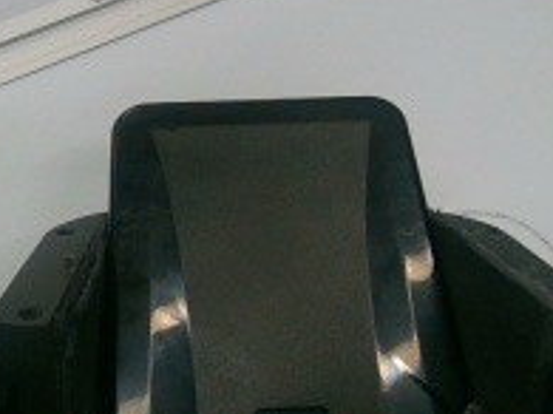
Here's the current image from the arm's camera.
(1) How far does the camera sit from the surface at [15, 327] (centimetres)?
Solution: approx. 6.3cm
(2) Distance from the surface at [92, 182] to the black eraser at [270, 265] (centimetres)?
Solution: approx. 5.6cm
(3) Give me the depth of the black eraser at [270, 265]. In centimetres, please.
Solution: approx. 8.7cm
(4) Which one is less deep in the scene, the surface at [384, 242] or the surface at [92, 182]?
Solution: the surface at [384, 242]
(5) If I drew a straight line from the surface at [273, 177] to the surface at [304, 154], how long would it be (centimetres)?
Solution: approx. 0.7cm
(6) Which would the camera see as farther away: the surface at [387, 26] or the surface at [304, 154]?
Solution: the surface at [387, 26]
(7) From this vantage point, how far off is the surface at [273, 177] (centimetres)?
Solution: approx. 9.5cm
